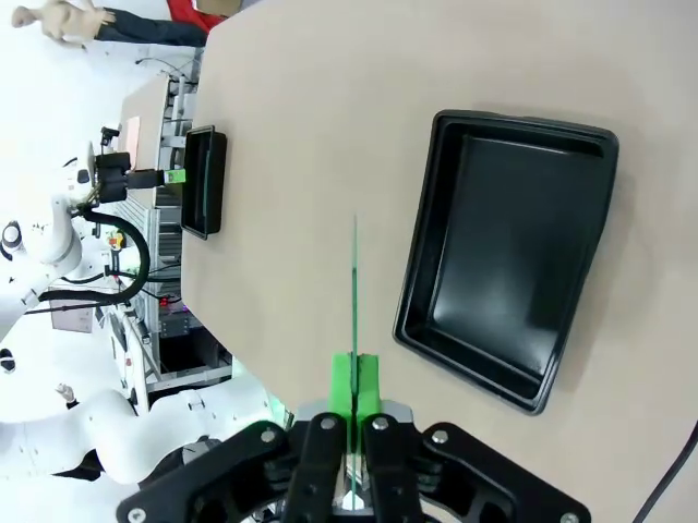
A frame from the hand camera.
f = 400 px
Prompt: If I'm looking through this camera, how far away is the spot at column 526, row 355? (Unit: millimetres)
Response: ~266 millimetres

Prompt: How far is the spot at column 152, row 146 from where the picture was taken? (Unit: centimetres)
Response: ~149.0 centimetres

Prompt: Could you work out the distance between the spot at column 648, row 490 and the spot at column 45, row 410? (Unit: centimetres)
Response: ~331.9 centimetres

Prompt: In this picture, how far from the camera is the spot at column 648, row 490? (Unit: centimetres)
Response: ~18.6 centimetres

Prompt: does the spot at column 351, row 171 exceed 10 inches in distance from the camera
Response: yep

